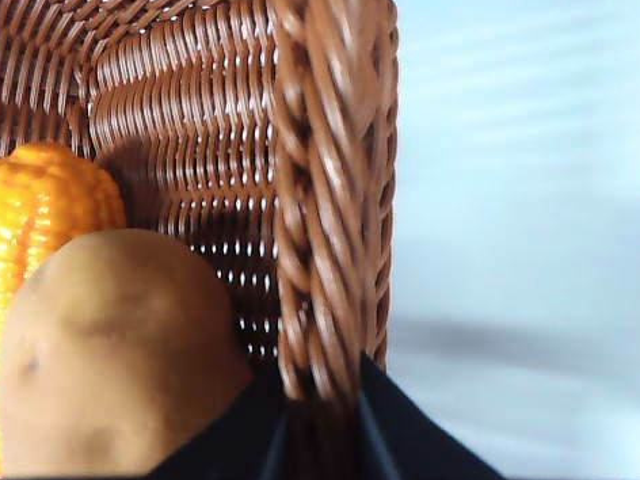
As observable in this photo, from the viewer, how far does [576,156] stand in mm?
238

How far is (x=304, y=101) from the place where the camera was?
10.6 centimetres

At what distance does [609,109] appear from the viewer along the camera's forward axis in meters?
0.23

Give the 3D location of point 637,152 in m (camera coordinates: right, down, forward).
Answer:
(0.116, -0.032, 0.223)

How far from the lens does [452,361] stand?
0.846 ft

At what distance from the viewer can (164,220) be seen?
216 millimetres

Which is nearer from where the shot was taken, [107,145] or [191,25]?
[191,25]

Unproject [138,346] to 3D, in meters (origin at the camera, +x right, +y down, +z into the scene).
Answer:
(-0.043, 0.025, 0.144)

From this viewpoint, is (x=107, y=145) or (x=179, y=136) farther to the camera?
(x=107, y=145)

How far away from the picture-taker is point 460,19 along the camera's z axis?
28.8cm

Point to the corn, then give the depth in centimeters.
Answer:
(21, 231), 18.7 centimeters

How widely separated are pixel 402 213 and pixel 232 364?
149mm

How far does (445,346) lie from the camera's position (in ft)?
0.86

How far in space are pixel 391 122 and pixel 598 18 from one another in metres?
0.15

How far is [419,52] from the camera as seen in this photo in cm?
30.0

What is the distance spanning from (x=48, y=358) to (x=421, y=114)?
20.5 centimetres

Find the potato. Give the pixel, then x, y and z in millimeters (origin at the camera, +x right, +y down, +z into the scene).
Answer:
(114, 355), at (-48, 27, 142)

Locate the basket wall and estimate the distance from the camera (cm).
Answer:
(331, 124), 10.4 cm

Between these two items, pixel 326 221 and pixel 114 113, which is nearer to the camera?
pixel 326 221

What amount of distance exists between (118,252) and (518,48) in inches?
7.63
